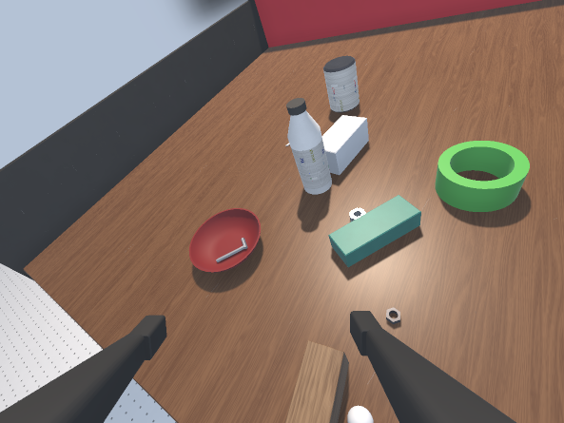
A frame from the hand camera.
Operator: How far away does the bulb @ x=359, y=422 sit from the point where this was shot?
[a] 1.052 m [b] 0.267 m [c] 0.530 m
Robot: b
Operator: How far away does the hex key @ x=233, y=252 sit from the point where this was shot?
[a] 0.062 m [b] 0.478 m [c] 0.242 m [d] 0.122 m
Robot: b
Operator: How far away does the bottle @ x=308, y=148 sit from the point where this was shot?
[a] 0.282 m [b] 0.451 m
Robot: b
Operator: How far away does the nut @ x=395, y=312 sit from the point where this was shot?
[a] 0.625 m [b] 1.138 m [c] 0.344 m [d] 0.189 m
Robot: c
